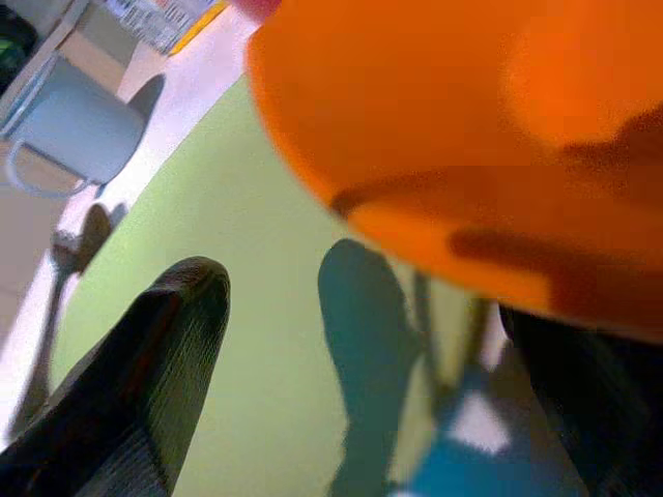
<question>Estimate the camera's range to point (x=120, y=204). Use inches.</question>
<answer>12.1 in</answer>
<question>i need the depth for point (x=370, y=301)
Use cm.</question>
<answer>11.4 cm</answer>
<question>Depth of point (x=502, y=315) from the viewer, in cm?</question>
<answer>8.8 cm</answer>
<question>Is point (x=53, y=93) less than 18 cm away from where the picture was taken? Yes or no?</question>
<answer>no</answer>
